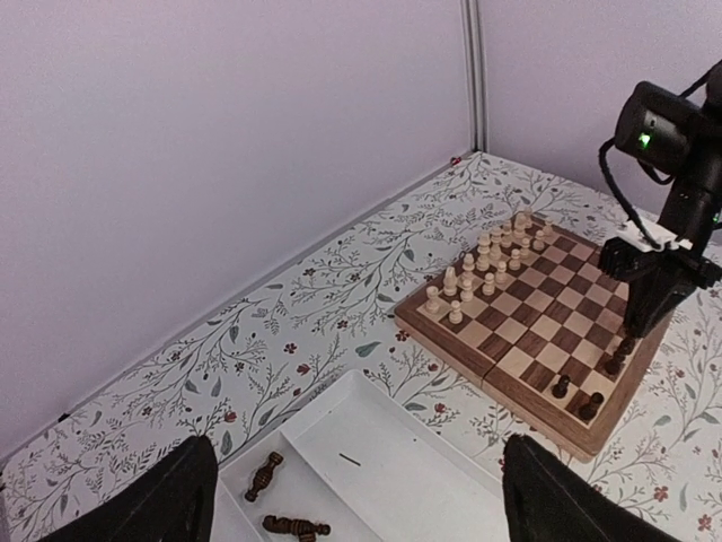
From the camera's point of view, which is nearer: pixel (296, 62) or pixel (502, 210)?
Pretty sure it's pixel (296, 62).

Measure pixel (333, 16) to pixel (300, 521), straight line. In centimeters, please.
They're about 64.9 centimeters apart.

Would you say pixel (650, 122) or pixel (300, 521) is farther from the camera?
The farther one is pixel (300, 521).

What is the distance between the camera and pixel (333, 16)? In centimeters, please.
Close to 50.5 centimeters.

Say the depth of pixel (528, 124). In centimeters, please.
Estimated at 73.5 centimeters.

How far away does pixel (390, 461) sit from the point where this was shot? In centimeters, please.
Looks like 34.3 centimeters.

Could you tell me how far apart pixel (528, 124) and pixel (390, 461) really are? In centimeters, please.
Approximately 71.3 centimeters.

